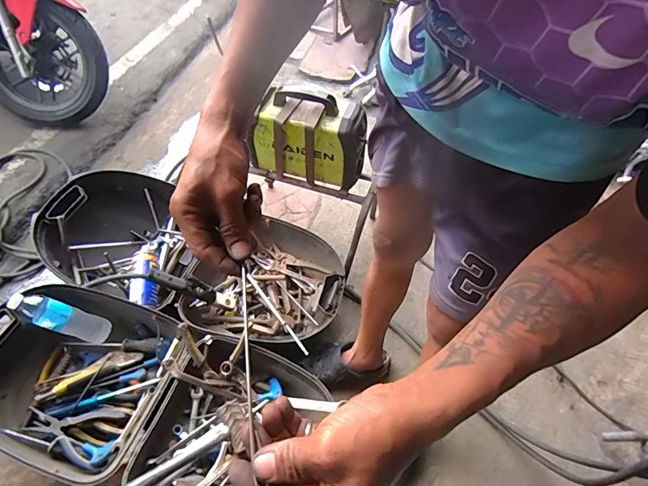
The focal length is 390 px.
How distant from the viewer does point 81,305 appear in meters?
0.920

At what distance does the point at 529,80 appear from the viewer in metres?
0.236

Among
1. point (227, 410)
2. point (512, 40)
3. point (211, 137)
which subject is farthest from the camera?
point (227, 410)

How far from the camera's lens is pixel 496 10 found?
0.698 ft

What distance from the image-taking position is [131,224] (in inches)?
45.84

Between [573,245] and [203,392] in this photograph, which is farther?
[203,392]

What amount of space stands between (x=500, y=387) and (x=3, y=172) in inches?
75.84

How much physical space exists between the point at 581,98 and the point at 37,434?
1.065 meters

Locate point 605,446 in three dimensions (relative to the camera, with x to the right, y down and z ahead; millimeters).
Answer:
(693, 501, 992)

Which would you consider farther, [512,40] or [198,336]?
[198,336]

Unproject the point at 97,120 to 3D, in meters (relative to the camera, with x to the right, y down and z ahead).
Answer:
(-1.106, -0.597, 1.877)

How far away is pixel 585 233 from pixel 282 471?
0.917ft

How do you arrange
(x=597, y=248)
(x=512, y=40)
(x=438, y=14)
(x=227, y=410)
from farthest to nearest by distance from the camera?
(x=227, y=410)
(x=597, y=248)
(x=438, y=14)
(x=512, y=40)

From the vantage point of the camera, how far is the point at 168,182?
1.246 m

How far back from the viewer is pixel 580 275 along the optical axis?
0.945 feet

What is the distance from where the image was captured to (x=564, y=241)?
0.310 m

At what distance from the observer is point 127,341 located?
947 mm

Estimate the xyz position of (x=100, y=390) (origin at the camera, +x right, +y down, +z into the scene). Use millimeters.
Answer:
(-505, 333, 870)

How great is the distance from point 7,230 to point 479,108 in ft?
5.273

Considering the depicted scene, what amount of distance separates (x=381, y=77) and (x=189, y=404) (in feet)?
2.628

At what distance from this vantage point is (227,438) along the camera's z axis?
80.5 centimetres

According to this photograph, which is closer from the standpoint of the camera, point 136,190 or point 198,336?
point 198,336

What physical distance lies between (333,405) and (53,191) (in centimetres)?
145.0
